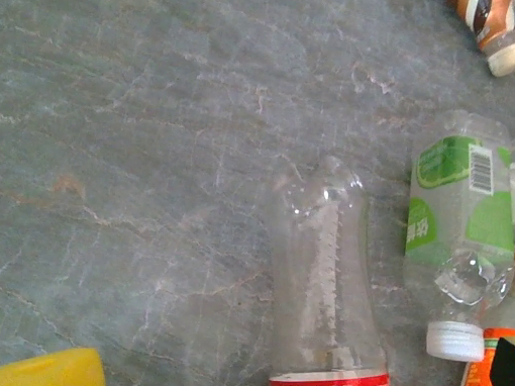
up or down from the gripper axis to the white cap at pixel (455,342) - Down.
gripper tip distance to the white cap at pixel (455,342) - 17.0cm.
